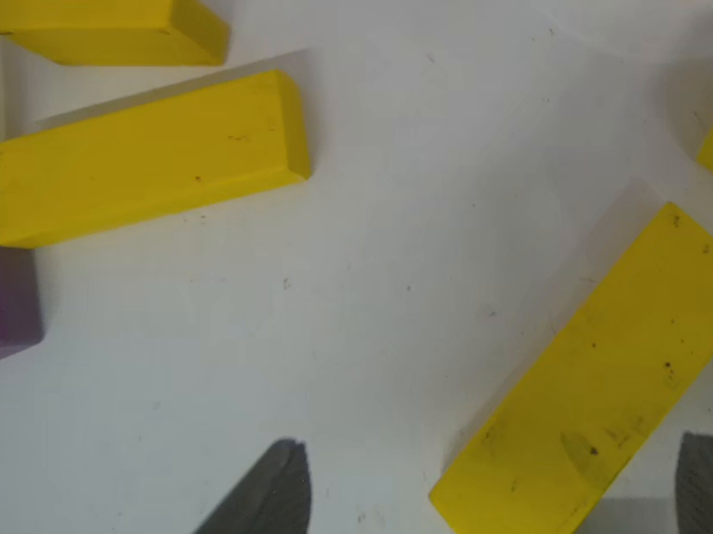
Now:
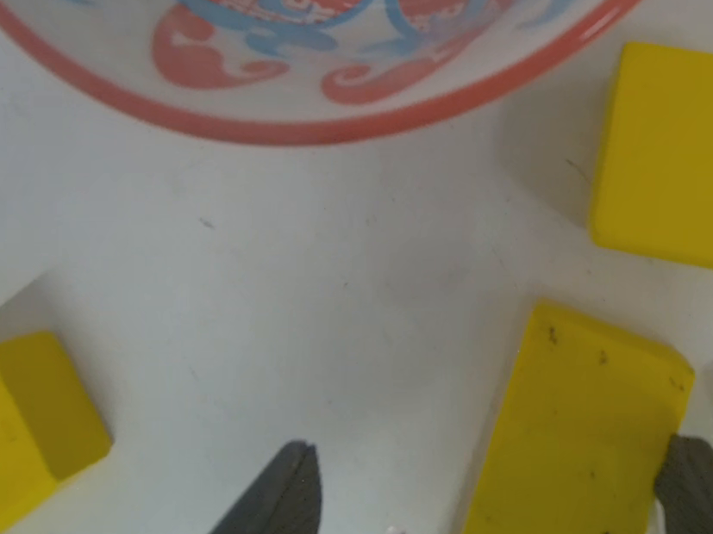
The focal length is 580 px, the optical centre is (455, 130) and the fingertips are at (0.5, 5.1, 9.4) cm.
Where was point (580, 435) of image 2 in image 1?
[673, 293]
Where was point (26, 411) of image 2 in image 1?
[285, 117]
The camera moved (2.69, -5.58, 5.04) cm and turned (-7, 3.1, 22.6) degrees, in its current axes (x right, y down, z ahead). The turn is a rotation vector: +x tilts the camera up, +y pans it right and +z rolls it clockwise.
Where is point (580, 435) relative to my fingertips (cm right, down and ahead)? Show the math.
Match in image 1: (673, 293)
Lens distortion: small
Without the rotation = (673, 293) rotated by (7, -3.1, -22.6) degrees = (666, 132)
Shift in y = 132 - 435 = -303 px
Pixels from centre = 132 - 130 = 2 px
Depth = (focal length · move down - pixels from centre · move ahead) / shift = (580 · (-5.58) - 2 · 5.04) / (-303) = (-3236.4 - 10.08) / (-303) = -3246.48 / (-303) = 10.7 cm
Right of the camera ≈ 2.3 cm
Down from the camera ≈ 5.2 cm
Offset = (right, down, depth) - fingertips = (2.3, 5.2, 10.7) - (0.5, 5.1, 9.4) = (1.8, 0.1, 1.3) cm
Is that point where the fingertips would close? maybe
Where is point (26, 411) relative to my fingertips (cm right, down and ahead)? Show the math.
Match in image 1: (285, 117)
Lens distortion: small
Without the rotation = (285, 117) rotated by (7, -3.1, -22.6) degrees = (245, 121)
Shift in y = 121 - 411 = -290 px
Pixels from centre = 121 - 130 = -9 px
Depth = (focal length · move down - pixels from centre · move ahead) / shift = (580 · (-5.58) - (-9) · 5.04) / (-290) = (-3236.4 - (-45.36)) / (-290) = -3191.04 / (-290) = 11.0 cm
Right of the camera ≈ -8.2 cm
Down from the camera ≈ 5.0 cm
Offset = (right, down, depth) - fingertips = (-8.2, 5.0, 11.0) - (0.5, 5.1, 9.4) = (-8.7, -0.1, 1.6) cm
Is that point where the fingertips would close? no
